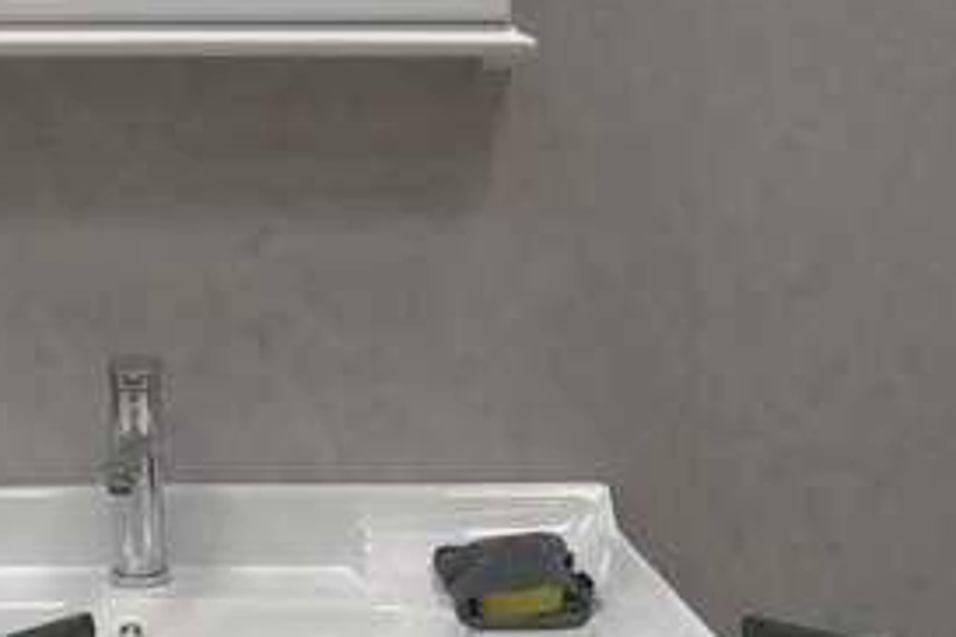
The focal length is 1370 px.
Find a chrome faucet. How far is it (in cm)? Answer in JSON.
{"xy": [134, 379], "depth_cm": 111.1}
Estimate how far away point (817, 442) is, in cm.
123.1
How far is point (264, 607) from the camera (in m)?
1.106
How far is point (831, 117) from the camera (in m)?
1.207
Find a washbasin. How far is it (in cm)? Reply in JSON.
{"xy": [295, 635], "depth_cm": 108.0}
